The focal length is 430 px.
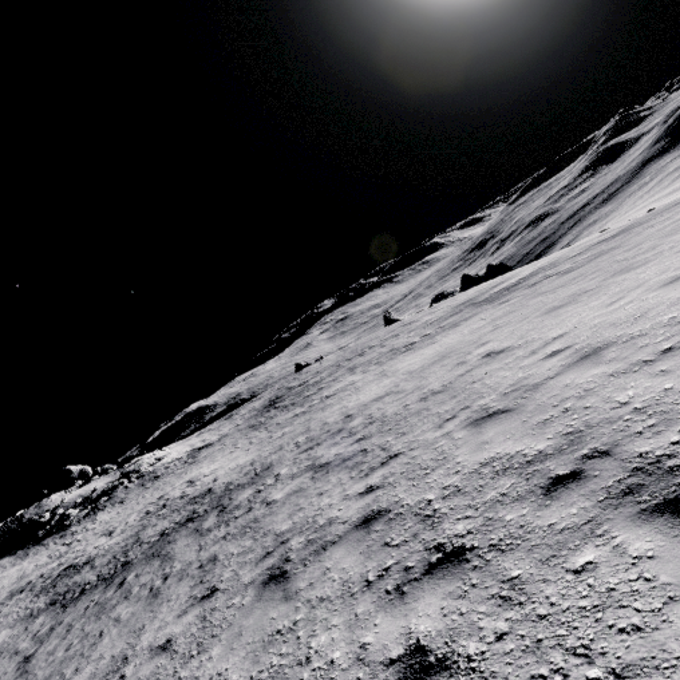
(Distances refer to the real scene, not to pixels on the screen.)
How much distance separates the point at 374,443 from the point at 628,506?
7222 millimetres

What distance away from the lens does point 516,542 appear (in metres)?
3.62

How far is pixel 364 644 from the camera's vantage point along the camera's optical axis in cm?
383

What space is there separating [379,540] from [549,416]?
2650 millimetres

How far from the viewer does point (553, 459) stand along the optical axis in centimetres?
433

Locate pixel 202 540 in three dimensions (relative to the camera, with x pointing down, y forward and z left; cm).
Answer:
(574, 1257, 388)

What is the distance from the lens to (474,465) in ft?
17.9

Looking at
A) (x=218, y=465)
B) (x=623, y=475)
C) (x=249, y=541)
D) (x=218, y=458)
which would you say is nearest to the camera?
(x=623, y=475)

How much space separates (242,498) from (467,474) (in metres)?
10.6

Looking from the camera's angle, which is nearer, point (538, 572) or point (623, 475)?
point (538, 572)

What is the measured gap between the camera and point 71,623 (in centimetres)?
1358

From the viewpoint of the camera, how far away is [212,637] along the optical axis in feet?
20.5

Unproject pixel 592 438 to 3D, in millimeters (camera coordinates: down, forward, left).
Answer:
(1001, 4185, -2554)

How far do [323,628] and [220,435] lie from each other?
43.7 meters

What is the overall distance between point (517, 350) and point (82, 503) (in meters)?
49.2

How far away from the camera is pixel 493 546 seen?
378 centimetres

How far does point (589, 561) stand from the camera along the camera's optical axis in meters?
2.91

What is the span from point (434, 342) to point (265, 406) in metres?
28.9

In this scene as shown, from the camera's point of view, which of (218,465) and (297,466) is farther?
(218,465)

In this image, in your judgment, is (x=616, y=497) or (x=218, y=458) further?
(x=218, y=458)

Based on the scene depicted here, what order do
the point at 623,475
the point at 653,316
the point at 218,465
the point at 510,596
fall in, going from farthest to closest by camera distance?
1. the point at 218,465
2. the point at 653,316
3. the point at 623,475
4. the point at 510,596

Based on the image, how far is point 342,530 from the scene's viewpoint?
6.52m

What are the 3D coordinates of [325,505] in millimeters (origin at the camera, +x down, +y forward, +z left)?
(3165, 8229, 245)
